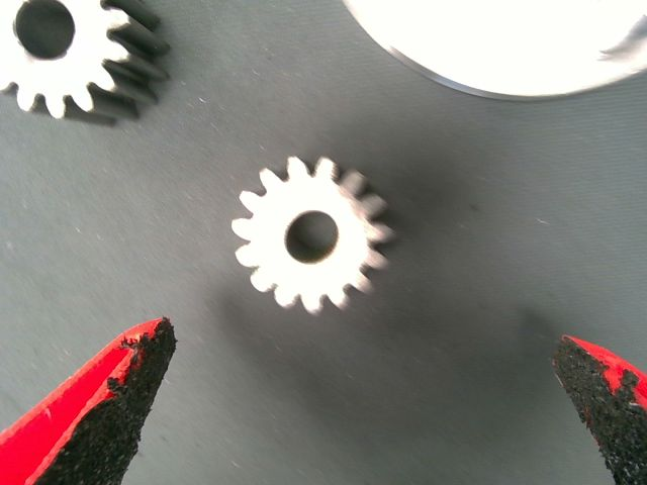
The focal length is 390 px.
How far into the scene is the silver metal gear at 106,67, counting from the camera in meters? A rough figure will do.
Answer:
0.10 meters
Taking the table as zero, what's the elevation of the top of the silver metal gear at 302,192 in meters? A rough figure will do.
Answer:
0.02 meters
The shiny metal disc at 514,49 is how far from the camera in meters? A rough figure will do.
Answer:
0.11 meters
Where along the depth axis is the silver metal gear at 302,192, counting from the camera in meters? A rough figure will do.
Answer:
0.10 meters
